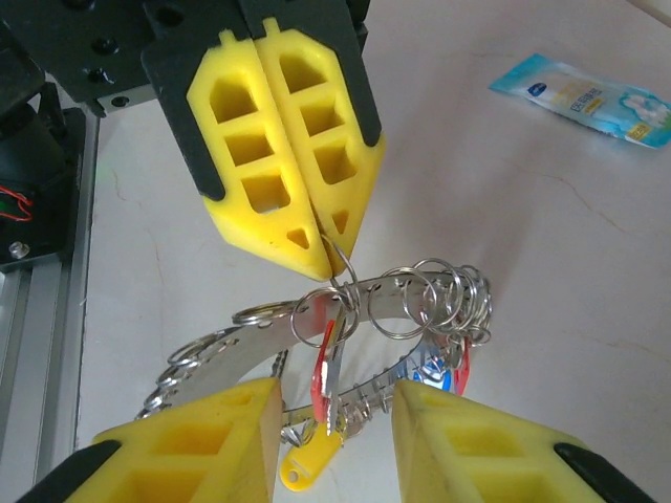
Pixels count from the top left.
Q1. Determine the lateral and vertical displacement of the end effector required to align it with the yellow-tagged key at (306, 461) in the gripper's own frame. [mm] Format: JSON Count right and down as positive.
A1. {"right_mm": -17, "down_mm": 131}

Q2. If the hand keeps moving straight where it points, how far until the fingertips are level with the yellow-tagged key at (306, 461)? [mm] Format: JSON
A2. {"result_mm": 80}

